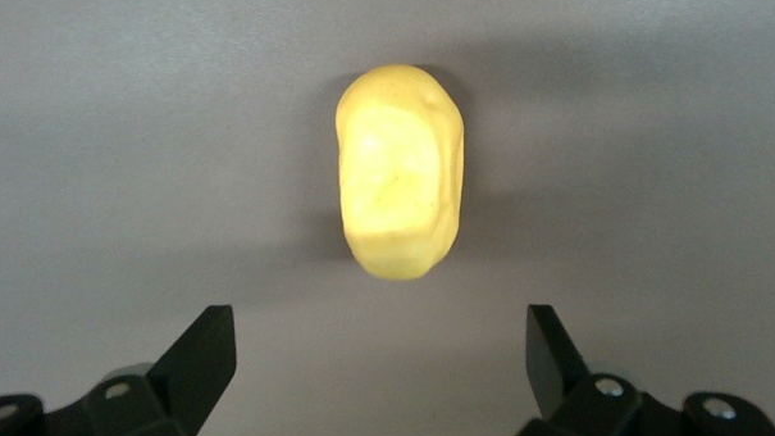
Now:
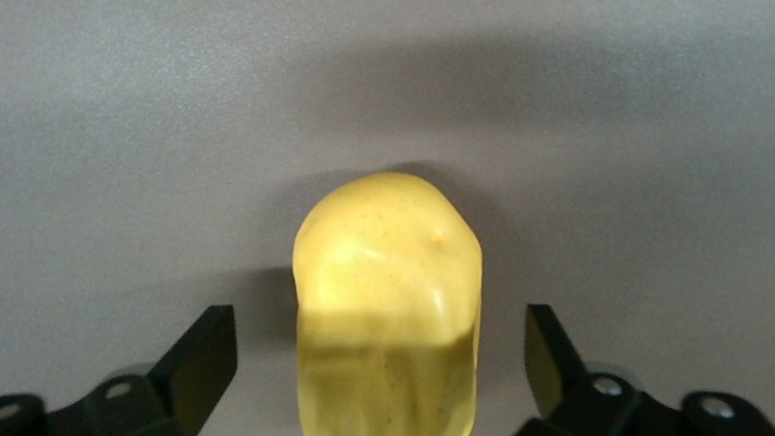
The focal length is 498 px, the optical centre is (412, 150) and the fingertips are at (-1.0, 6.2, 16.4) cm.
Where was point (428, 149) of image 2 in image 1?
[429, 54]
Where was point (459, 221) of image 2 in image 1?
[446, 95]
